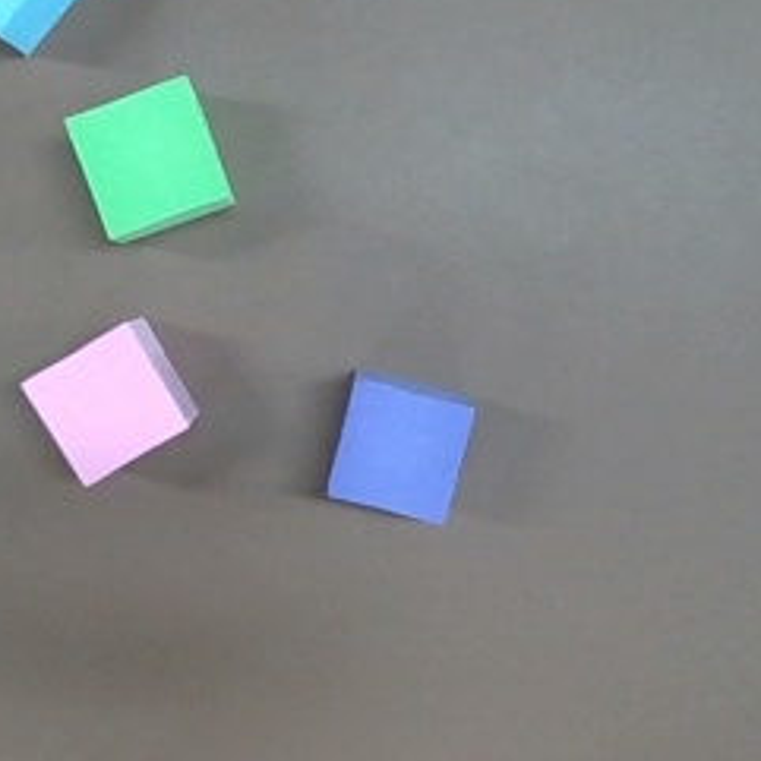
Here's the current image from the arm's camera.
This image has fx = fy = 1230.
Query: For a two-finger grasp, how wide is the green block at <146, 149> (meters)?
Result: 0.061
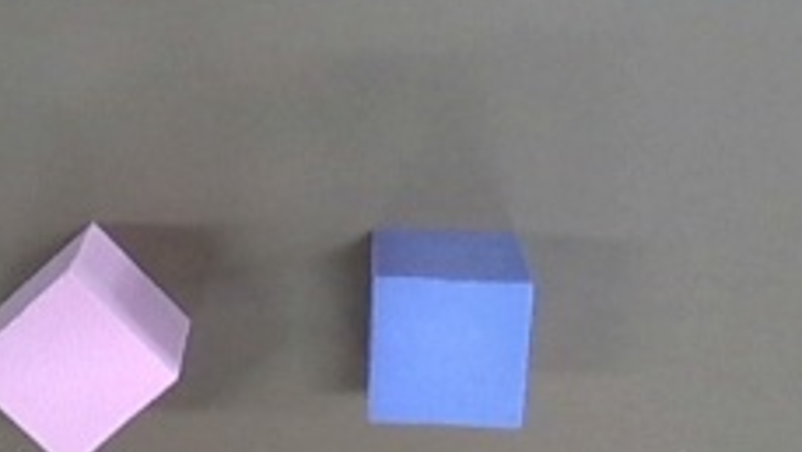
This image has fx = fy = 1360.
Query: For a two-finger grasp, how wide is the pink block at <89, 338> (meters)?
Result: 0.076
